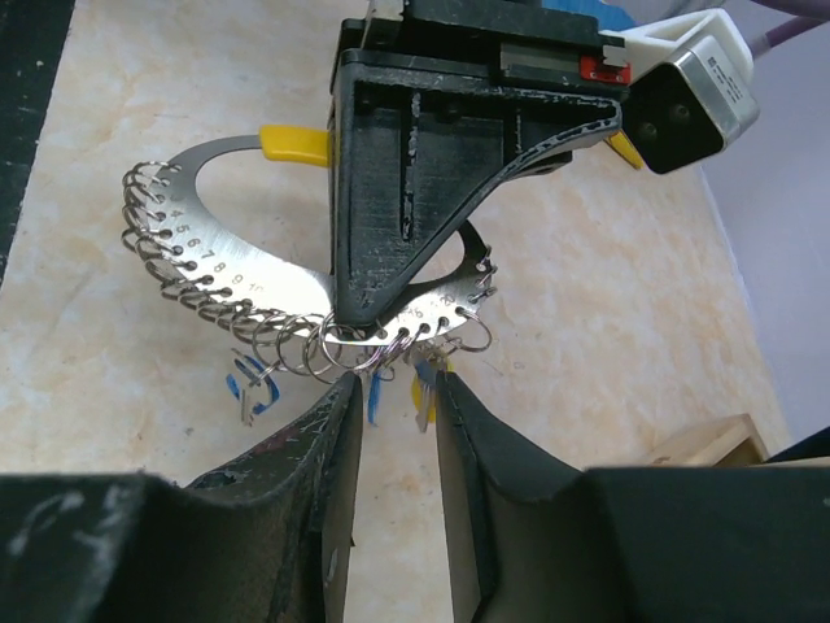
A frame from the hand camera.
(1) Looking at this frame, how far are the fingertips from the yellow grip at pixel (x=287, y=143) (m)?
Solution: 0.116 m
